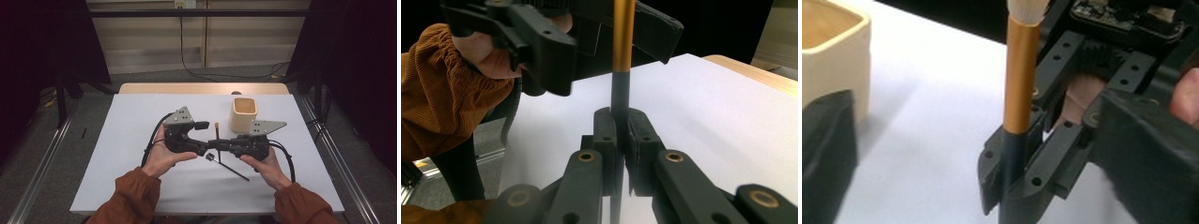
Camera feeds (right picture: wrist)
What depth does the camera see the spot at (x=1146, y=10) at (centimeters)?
18.2 cm.
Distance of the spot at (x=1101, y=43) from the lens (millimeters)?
186 mm.
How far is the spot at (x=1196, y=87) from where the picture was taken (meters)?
0.165 m.
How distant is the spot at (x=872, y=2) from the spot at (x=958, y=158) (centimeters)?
33.0 cm.
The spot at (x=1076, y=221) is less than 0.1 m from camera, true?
No.
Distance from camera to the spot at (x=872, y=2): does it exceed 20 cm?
Yes.
